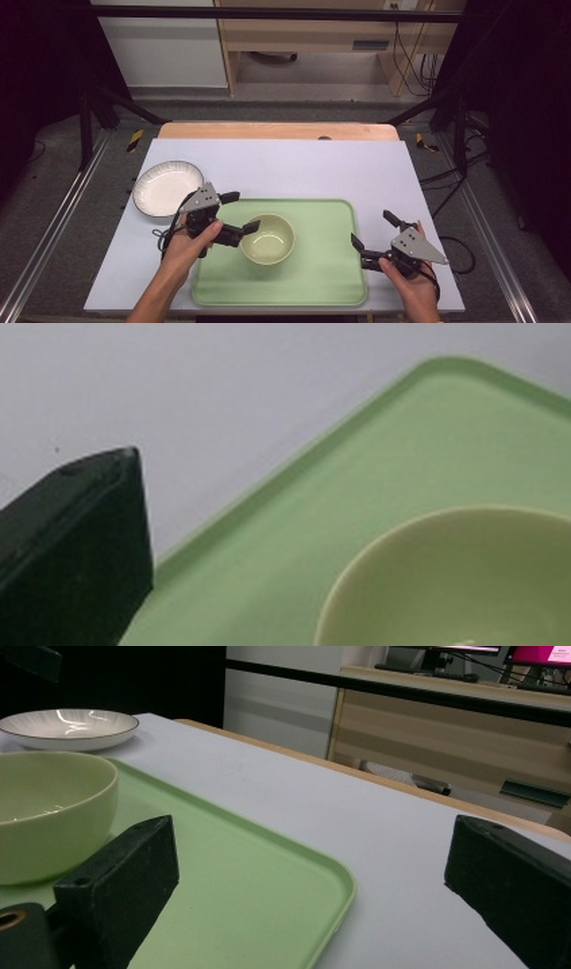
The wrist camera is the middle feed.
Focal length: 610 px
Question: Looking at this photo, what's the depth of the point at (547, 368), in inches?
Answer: Its depth is about 14.8in.

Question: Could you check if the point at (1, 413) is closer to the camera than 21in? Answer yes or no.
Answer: Yes

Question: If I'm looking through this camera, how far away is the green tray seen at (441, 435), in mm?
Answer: Somewhere near 320mm.

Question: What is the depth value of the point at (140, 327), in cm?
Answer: Approximately 38.4cm.

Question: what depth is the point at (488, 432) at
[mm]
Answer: The depth is 323mm.

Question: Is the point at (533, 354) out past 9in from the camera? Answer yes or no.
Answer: Yes

